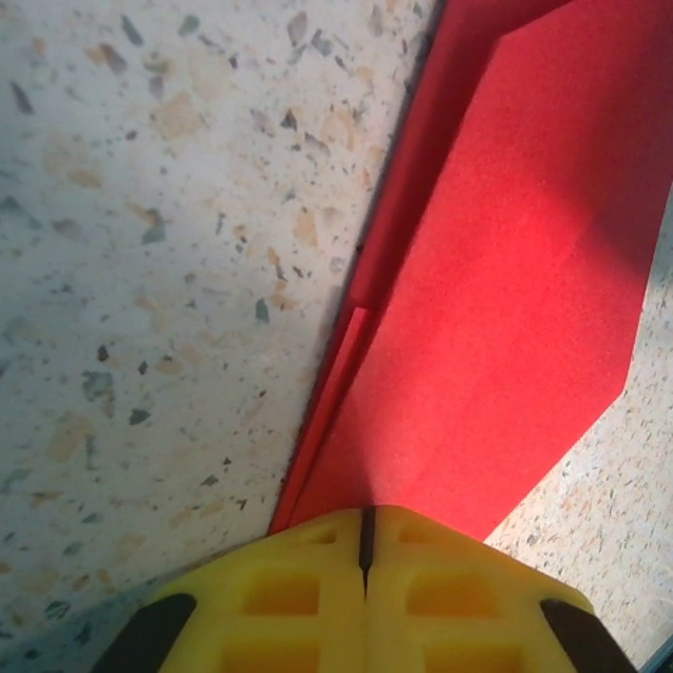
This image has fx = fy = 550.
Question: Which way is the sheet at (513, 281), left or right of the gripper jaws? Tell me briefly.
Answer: To bring the tool in line with the sheet at (513, 281), nudge it right.

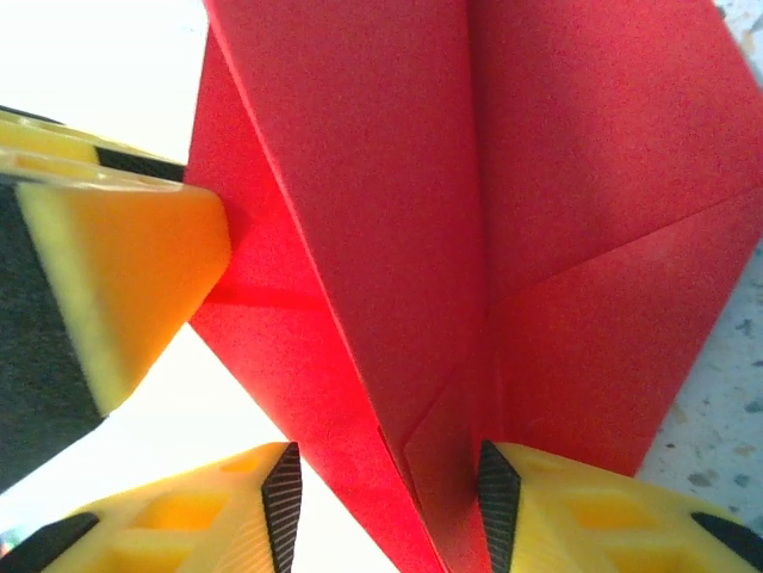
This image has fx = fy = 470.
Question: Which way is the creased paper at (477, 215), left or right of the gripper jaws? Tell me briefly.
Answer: To bring the tool in line with the creased paper at (477, 215), nudge it right.

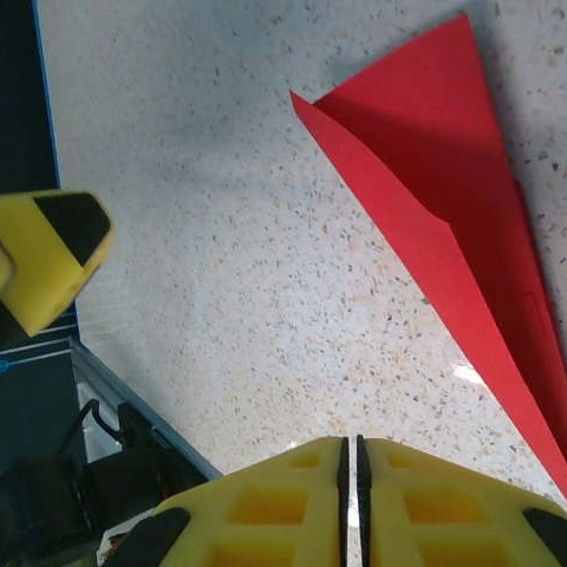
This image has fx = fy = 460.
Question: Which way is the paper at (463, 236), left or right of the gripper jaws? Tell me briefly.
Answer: To bring the tool in line with the paper at (463, 236), nudge it right.

